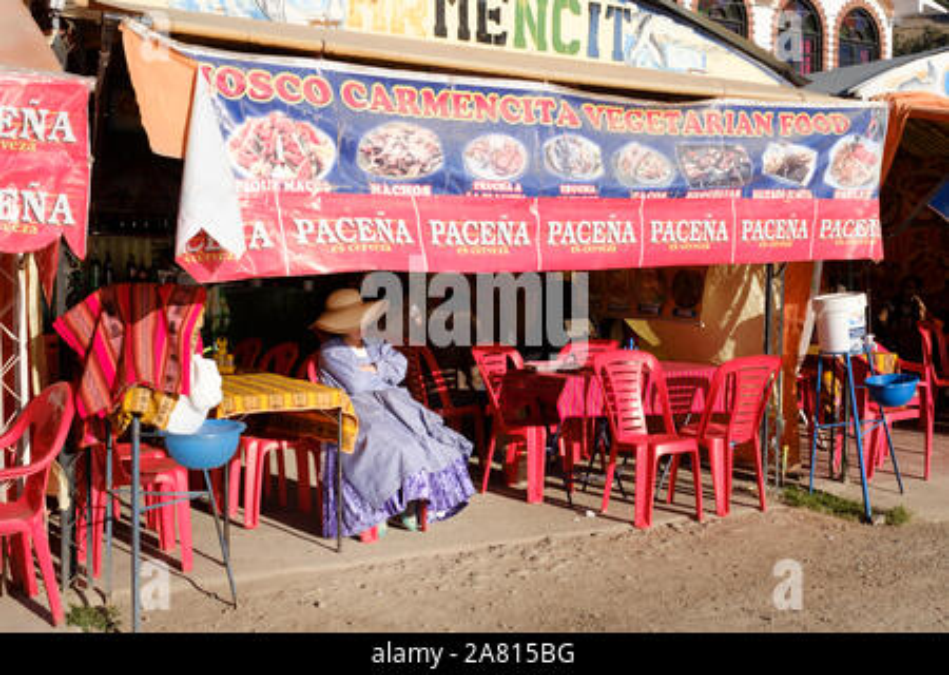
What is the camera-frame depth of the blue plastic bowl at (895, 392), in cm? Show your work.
Opposite edges: (865, 383), (919, 383)
Real span parallel to the image plane ~ 38.3 cm
Apparent span = 919 - 865 = 54 px
Focal length ~ 1020 px
Depth = focal length * real span / apparent span = 1020 * 38.3 / 54 = 723.4 cm
